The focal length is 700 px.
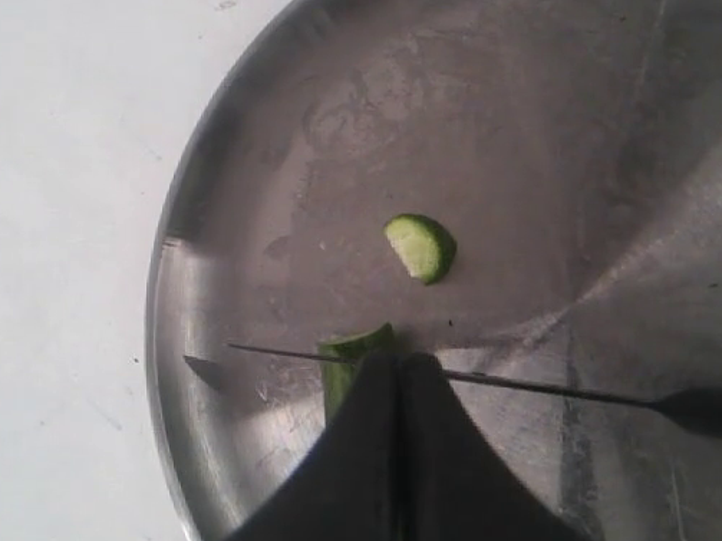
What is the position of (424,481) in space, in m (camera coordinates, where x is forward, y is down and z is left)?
(0.082, 0.024, -0.007)

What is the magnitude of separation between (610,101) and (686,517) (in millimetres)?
122

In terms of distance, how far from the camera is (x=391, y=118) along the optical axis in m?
0.230

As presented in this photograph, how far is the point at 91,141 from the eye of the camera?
258 millimetres

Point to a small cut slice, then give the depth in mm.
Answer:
[421,248], 218 mm

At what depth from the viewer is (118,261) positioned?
25.0 cm

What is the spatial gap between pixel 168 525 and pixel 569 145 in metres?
0.174

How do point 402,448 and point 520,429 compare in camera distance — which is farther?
point 520,429

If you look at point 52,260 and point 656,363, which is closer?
point 656,363

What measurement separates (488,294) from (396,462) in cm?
12.9

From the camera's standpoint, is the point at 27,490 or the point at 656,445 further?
the point at 27,490

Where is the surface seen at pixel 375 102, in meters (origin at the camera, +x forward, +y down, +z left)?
(0.231, -0.056, -0.005)

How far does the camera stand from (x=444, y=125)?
8.87 inches

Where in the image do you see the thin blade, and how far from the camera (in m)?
(537,388), 0.211 m

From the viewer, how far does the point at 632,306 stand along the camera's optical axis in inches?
8.14

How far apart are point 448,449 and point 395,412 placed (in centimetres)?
1.2

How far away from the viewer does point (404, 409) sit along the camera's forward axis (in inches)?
3.82

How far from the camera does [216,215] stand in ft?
0.764

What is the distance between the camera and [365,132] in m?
0.231
